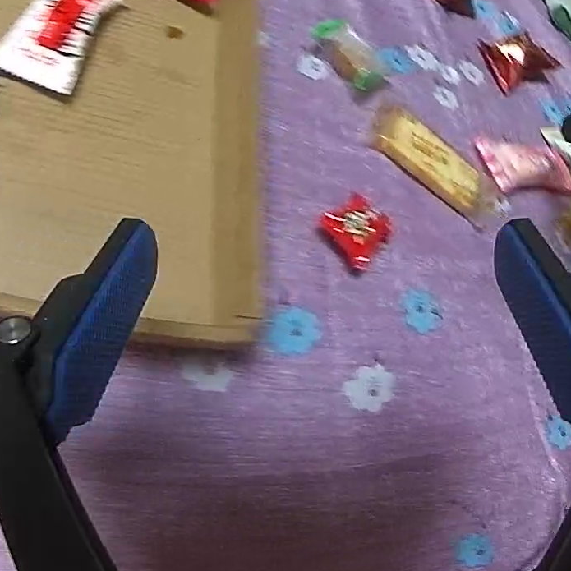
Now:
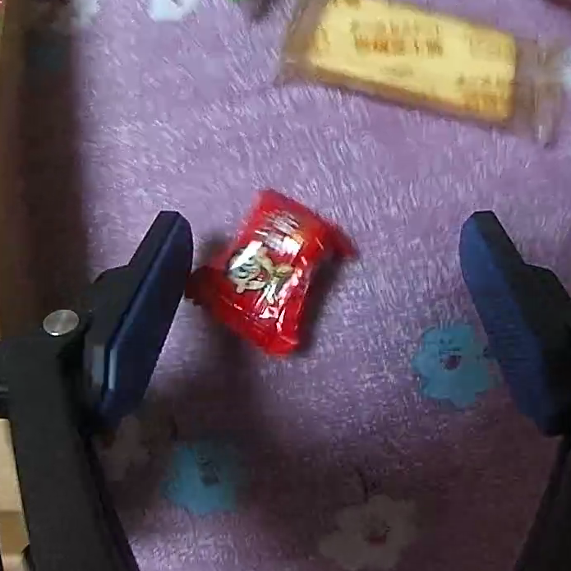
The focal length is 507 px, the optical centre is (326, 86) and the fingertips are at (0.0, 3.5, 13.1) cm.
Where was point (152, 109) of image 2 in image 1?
[296, 123]
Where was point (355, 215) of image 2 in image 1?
[391, 222]
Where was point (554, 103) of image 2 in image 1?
[490, 212]
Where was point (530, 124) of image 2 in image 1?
[475, 217]
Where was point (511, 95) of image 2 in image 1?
[473, 199]
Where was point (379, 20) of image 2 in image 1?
[423, 135]
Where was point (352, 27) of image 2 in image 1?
[411, 133]
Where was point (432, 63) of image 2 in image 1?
[442, 168]
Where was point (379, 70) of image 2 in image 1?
[419, 160]
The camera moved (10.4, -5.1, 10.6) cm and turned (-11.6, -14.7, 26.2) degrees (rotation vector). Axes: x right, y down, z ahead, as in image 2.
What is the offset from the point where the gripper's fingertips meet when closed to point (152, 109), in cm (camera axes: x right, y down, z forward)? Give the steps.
Match in image 1: (296, 123)
Lens distortion: small
With the camera's turn undone = (296, 123) rotated by (11.6, 14.7, -26.2) degrees = (420, 2)
Shift in x = 420 − 152 = 268 px
Pixels from centre = 420 − 326 = 94 px
Depth = (focal length × move right − pixels from centre × move ahead) / shift = (507 × 10.4 − 94 × 10.6) / 268 = (5272.8 − 996.4) / 268 = 4276.4 / 268 = 16.0 cm
Right of the camera ≈ -5.7 cm
Down from the camera ≈ 0.8 cm
Offset = (right, down, depth) − fingertips = (-5.7, 0.8, 16.0) − (0.0, 3.5, 13.1) = (-5.7, -2.7, 2.9) cm
Would the fingertips close on that exact spot? no
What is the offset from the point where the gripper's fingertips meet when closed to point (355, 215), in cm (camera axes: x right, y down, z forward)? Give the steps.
Match in image 1: (391, 222)
Lens distortion: small
With the camera's turn undone = (391, 222) rotated by (11.6, 14.7, -26.2) degrees = (557, 51)
Shift in x = 557 − 355 = 202 px
Pixels from centre = 557 − 326 = 231 px
Depth = (focal length × move right − pixels from centre × move ahead) / shift = (507 × 10.4 − 231 × 10.6) / 202 = (5272.8 − 2448.6) / 202 = 2824.2 / 202 = 14.0 cm
Right of the camera = (x − centre x) × depth / focal length = (355 − 326) × 14.0 / 507 = 0.8 cm
Down from the camera = (y − centre y) × depth / focal length = (215 − 86) × 14.0 / 507 = 3.6 cm
Offset = (right, down, depth) − fingertips = (0.8, 3.6, 14.0) − (0.0, 3.5, 13.1) = (0.8, 0.1, 0.9) cm
Would the fingertips close on that exact spot? maybe
